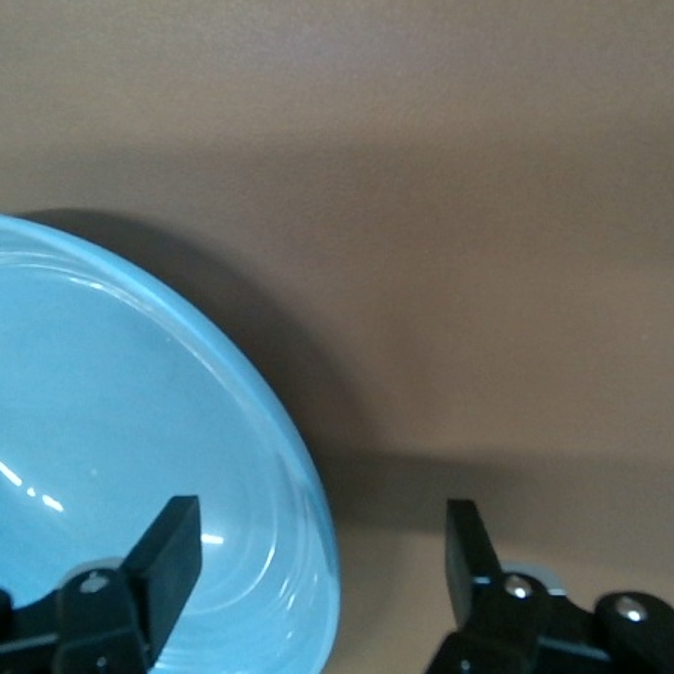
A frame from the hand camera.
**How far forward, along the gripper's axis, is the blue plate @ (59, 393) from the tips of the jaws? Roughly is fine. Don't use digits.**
Three centimetres

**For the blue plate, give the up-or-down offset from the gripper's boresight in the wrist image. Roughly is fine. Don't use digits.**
Three centimetres up

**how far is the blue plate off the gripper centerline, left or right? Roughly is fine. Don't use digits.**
Nine centimetres to the left

